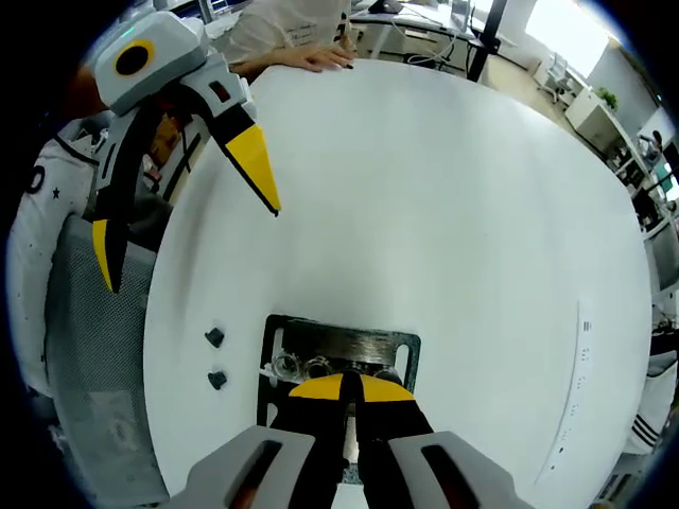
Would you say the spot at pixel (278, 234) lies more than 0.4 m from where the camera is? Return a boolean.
false
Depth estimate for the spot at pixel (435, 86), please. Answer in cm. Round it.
29 cm
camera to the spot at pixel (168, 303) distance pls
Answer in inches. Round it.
8 in
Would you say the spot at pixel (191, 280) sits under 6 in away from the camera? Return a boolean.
false
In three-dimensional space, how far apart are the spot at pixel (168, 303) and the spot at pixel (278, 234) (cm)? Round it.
16 cm
